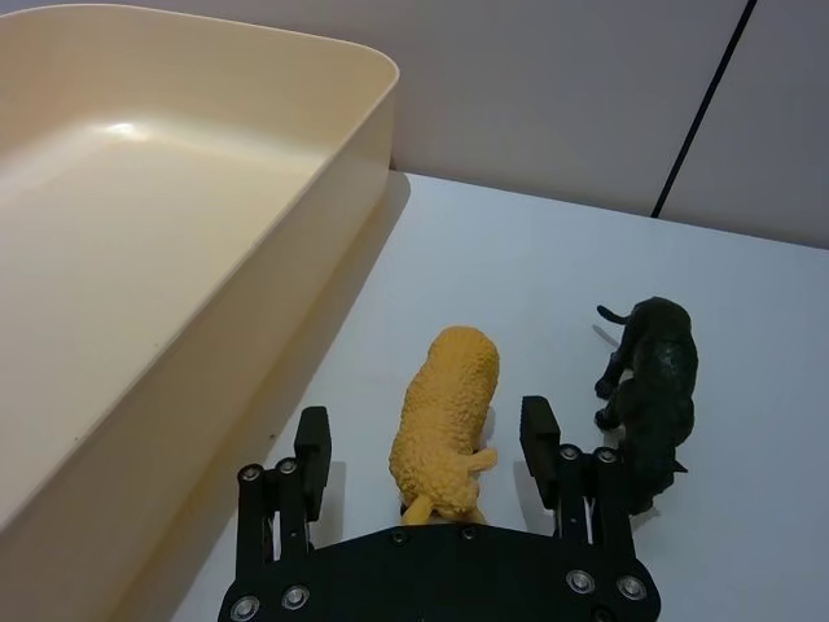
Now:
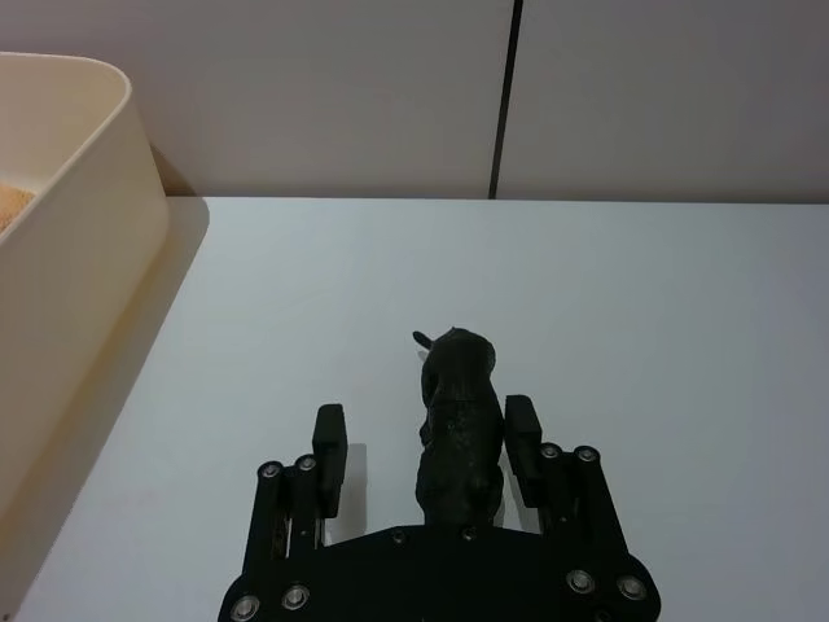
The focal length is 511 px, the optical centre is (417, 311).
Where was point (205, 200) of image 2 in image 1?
[406, 175]
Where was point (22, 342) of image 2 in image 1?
[312, 242]
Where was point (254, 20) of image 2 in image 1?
[494, 36]
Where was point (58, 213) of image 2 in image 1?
[350, 153]
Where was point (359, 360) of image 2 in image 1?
[538, 324]
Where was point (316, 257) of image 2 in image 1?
[501, 238]
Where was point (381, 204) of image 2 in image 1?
[555, 207]
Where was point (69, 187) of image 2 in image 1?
[359, 135]
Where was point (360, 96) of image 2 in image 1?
[561, 112]
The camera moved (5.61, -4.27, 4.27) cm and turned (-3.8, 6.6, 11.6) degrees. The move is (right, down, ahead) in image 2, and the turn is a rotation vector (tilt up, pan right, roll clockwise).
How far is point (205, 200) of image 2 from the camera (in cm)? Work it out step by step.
Same point in image 1: (406, 175)
Lens distortion: small
With the camera's turn undone = (406, 175) rotated by (3.8, -6.6, -11.6) degrees = (315, 148)
Parallax in x = 315 - 205 = 110 px
Pixels from centre = 315 - 417 = -102 px
Depth = (focal length * move right - pixels from centre * move ahead) / parallax = (511 * 5.61 - (-102) * 4.27) / 110 = (2866.71 - (-435.54)) / 110 = 3302.25 / 110 = 30.0 cm
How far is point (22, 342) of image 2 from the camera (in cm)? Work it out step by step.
Same point in image 1: (312, 242)
Lens distortion: small
With the camera's turn undone = (312, 242) rotated by (3.8, -6.6, -11.6) degrees = (232, 234)
Parallax in x = 232 - 22 = 210 px
Pixels from centre = 232 - 417 = -185 px
Depth = (focal length * move right - pixels from centre * move ahead) / parallax = (511 * 5.61 - (-185) * 4.27) / 210 = (2866.71 - (-789.95)) / 210 = 3656.66 / 210 = 17.4 cm
